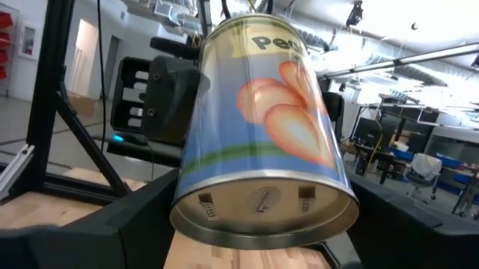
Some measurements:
to point at the peach-slice label at 292,124 how must the gripper move in left right and up down
Reply in plain English. Jog 0.009m right and 0.030m up.
How far is the fingertip position from the labelled can at 265,198? Reply in plain English. That's about 0.026m.
How far away does the peach-slice label at 292,124 sit from the point where this was shot? Reply in plain English. I'd say 0.084m.
